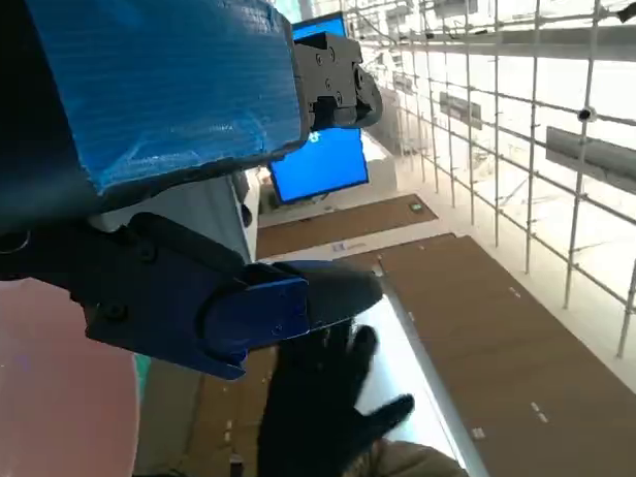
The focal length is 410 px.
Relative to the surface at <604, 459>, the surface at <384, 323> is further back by 115cm.
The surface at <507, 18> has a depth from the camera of 332cm.
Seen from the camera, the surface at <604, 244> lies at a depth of 283cm.
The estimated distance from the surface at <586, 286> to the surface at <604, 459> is 139cm.
